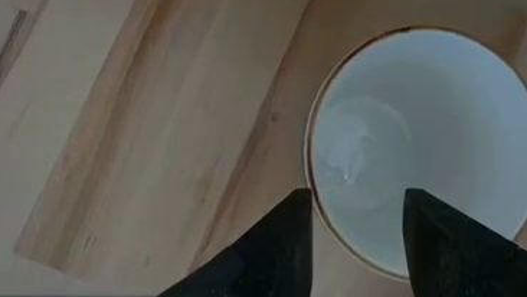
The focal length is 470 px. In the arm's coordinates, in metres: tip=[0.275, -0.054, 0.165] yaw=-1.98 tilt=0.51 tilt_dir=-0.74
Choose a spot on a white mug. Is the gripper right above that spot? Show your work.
White mug: at (379, 124)
Going straight down, the gripper lands at: (288, 203)
Gap right in the image ≈ 0.053 m
Gap up in the image ≈ 0.047 m
Image right, in the arm's axes = (cos(yaw), sin(yaw)) = (cos(-1.98), sin(-1.98)) = (-0.398, -0.917)
Image up, in the arm's axes = (-sin(yaw), cos(yaw)) = (0.917, -0.398)
Move = gap right · image right + gap up · image up = 0.053 · (-0.398, -0.917) + 0.047 · (0.917, -0.398) = (0.022, -0.067) m
Goal = tip + move = (0.275, -0.054) + (0.022, -0.067) = (0.297, -0.121) m
Distance to move = √(0.022² + (-0.067)²) = 0.071 m
Lined up (within 0.02 m)? 0.071 ≥ 0.02, so no
